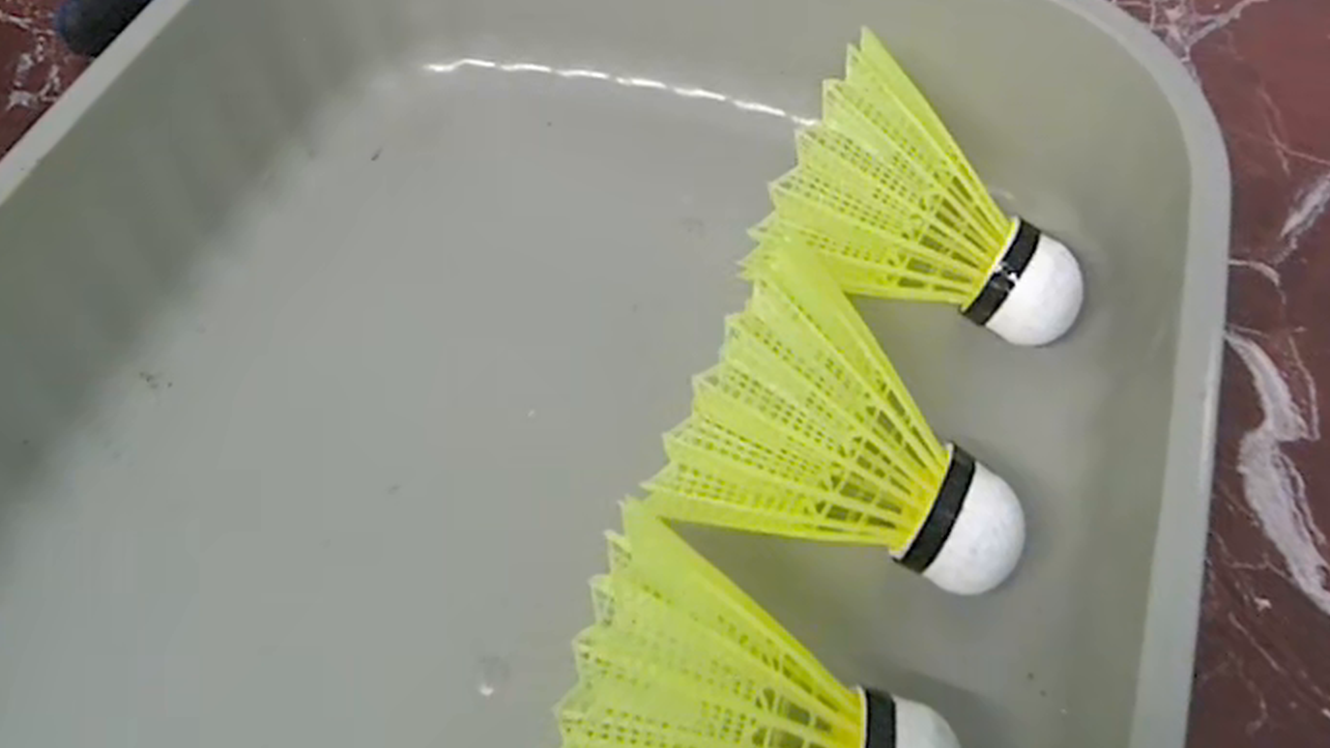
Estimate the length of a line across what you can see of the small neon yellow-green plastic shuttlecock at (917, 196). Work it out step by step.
Actual size: about 7.7 cm
Endpoints: (804, 129), (1084, 294)
Apparent size = sqrt((1084 - 804)^2 + (294 - 129)^2) = 325 px
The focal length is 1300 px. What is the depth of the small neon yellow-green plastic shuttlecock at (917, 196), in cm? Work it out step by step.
Distance from the camera = focal length * actual size / apparent size = 1300 * 7.7 / 325 = 30.8 cm
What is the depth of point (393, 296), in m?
0.338
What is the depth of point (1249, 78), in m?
0.388
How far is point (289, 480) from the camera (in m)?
0.306
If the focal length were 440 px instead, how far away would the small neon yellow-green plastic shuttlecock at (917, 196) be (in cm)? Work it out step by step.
Distance from the camera = focal length * actual size / apparent size = 440 * 7.7 / 325 = 10.4 cm
